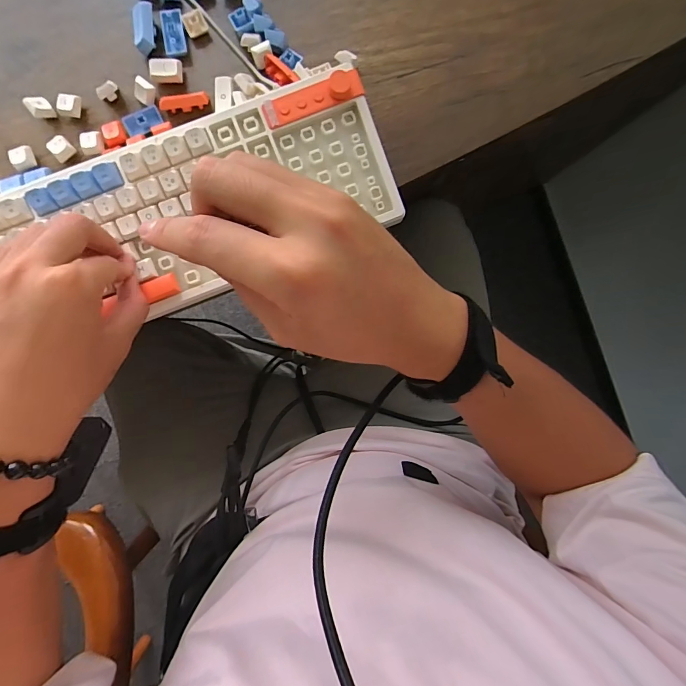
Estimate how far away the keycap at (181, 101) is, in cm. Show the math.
Edges: (158, 106), (209, 100)
True span ≈ 4.7 cm
Span in the image = √((209 - 158)² + (106 - 100)²) = 51 px
Focal length ≈ 370 px
Distance = focal length · true span / span in the image = 370 · 4.7 / 51 = 34.1 cm
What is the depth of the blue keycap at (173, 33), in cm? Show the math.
Edges: (169, 9), (178, 58)
True span ≈ 4.5 cm
Span in the image = √((178 - 169)² + (58 - 9)²) = 50 px
Distance = focal length · true span / span in the image = 370 · 4.5 / 50 = 33.3 cm
